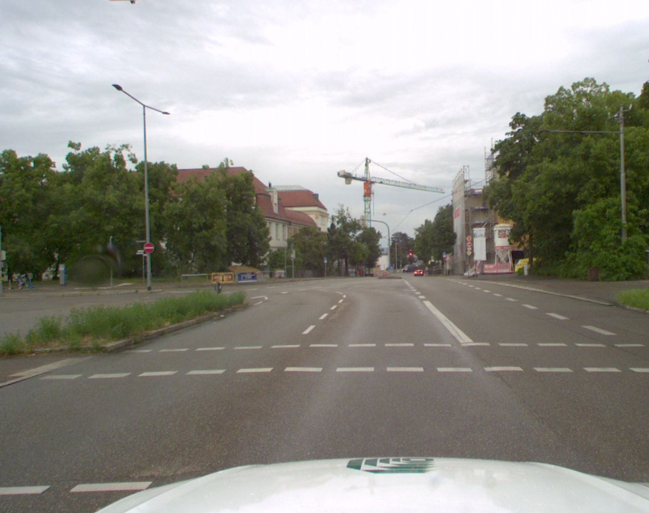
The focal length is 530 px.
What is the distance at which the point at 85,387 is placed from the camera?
24.0 ft

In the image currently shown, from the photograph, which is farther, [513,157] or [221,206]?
[221,206]

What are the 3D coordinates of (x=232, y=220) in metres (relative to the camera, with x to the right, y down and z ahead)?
(-9.88, -3.96, 60.67)

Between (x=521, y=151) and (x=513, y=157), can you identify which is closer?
(x=521, y=151)

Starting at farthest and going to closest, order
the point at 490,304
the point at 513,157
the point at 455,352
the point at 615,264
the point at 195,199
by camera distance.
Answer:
the point at 195,199 → the point at 513,157 → the point at 615,264 → the point at 490,304 → the point at 455,352

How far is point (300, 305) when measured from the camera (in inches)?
773

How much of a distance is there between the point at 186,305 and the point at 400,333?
22.4 ft

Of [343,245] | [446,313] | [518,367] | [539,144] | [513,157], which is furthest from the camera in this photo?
[343,245]

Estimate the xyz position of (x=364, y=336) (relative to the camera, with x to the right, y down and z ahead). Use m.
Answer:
(0.87, 1.60, 10.74)

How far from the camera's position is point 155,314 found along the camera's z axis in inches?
539

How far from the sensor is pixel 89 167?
176 feet

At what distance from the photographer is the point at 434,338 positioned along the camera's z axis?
10.2m

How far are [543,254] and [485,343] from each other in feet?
142

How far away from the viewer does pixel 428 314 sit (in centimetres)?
1483

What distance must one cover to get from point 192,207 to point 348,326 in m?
41.6

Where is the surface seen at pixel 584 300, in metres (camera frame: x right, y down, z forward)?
(9.74, 1.63, 18.89)

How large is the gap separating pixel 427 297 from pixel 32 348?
14747 mm

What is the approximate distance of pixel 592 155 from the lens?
34.2 m

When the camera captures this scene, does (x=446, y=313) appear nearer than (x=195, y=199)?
Yes

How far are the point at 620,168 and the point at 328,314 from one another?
2802 cm

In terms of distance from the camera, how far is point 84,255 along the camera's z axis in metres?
52.8

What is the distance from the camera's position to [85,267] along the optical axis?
54.1 meters

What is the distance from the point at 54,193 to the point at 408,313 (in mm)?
51283
